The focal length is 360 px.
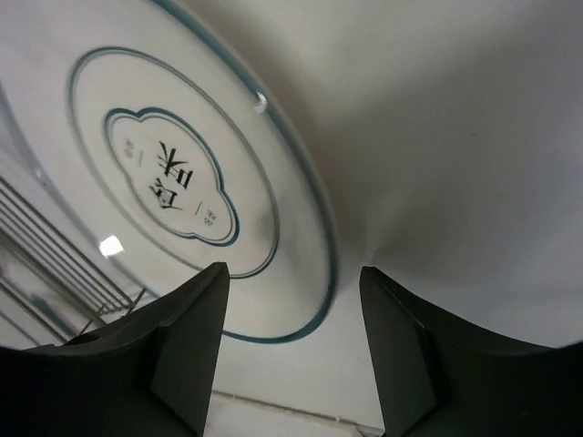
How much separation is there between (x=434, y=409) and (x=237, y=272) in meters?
0.156

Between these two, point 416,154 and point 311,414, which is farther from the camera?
point 311,414

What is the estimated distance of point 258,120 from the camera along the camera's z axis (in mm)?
130

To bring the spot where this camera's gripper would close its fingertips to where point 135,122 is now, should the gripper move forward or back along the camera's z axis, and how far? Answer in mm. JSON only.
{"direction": "forward", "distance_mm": 19}

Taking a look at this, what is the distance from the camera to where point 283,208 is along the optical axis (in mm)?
154

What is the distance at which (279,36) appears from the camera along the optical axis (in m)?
0.107

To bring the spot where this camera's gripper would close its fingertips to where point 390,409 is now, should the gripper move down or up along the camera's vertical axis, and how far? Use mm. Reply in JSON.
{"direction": "down", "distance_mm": 32}

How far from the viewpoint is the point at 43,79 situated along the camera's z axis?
0.615 ft

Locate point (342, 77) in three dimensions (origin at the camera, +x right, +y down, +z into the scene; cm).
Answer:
(1.3, -4.3, 10.5)

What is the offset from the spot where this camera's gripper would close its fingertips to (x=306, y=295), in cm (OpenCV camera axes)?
(0.7, 1.7, 4.0)

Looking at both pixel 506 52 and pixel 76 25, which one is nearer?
pixel 506 52

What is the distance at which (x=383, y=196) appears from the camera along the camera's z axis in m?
0.125

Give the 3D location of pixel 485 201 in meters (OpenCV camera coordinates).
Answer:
(0.056, -0.006, 0.107)

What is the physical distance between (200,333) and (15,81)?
0.200 m

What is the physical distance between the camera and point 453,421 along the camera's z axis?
0.064m

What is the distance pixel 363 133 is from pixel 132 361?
88mm

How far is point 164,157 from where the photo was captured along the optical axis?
0.174 metres

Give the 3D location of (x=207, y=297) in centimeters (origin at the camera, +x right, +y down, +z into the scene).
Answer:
(-2.9, 2.4, 11.5)

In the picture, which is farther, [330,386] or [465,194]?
[330,386]

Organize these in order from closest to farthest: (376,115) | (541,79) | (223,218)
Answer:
(541,79)
(376,115)
(223,218)

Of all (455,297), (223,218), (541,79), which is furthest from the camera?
(223,218)

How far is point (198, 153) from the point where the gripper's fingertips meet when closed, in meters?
0.068

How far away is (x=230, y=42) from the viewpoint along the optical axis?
0.116 m

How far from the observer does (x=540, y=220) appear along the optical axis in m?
0.102

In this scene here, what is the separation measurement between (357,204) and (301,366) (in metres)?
0.167

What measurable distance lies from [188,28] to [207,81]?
18 millimetres

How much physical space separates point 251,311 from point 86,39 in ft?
0.563
